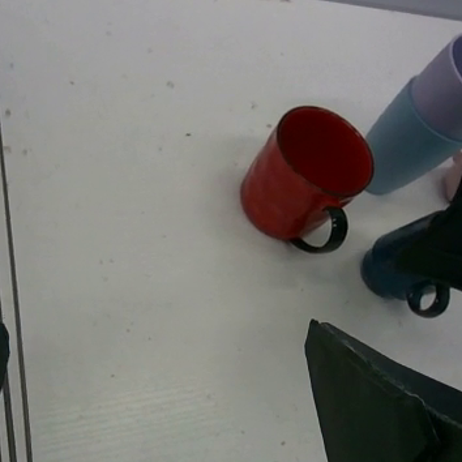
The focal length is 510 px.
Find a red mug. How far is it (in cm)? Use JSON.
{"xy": [292, 189], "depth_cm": 39.9}
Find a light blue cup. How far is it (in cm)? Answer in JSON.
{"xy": [409, 148], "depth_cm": 45.6}
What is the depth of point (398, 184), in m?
0.503
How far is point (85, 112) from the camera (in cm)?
45.6
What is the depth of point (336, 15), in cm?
63.7
